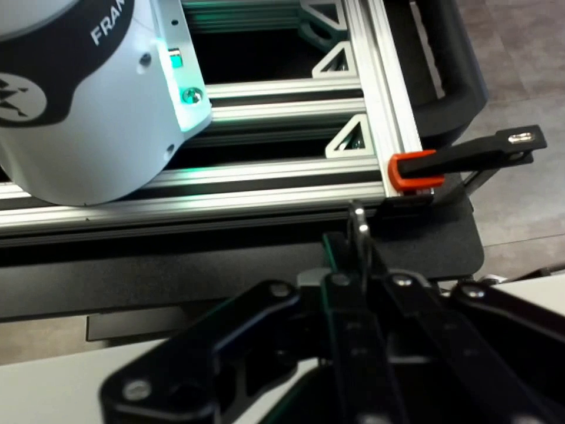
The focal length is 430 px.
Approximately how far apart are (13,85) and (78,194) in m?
0.106

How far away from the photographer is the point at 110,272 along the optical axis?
0.328 m

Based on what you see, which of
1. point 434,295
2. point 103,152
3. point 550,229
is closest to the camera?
point 434,295

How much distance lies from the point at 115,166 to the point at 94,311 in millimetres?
117

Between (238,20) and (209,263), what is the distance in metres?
0.234

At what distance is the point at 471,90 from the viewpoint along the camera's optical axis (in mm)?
371

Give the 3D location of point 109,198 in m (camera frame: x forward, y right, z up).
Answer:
(0.306, -0.125, 0.010)

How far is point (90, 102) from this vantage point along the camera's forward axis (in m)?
0.233

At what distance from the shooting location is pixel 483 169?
328 mm

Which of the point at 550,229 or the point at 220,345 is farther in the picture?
the point at 550,229

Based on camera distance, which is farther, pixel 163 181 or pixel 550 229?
pixel 550 229

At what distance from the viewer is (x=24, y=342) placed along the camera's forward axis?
1124mm

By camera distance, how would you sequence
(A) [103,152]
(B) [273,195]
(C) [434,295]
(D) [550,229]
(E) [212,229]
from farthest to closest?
(D) [550,229], (E) [212,229], (B) [273,195], (A) [103,152], (C) [434,295]

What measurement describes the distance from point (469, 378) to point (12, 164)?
0.303 metres

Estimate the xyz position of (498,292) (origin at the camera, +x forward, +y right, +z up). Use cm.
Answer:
(12.3, 6.0, -2.3)

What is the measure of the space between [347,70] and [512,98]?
1323 mm

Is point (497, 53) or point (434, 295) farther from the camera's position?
point (497, 53)

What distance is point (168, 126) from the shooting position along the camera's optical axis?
0.303 metres

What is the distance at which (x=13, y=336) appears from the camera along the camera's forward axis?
113.0 cm

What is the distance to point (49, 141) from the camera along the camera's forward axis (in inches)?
9.65

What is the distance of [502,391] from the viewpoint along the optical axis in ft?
0.254

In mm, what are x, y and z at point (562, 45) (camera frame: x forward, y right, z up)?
(1559, 983, 584)

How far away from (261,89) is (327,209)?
0.372 ft
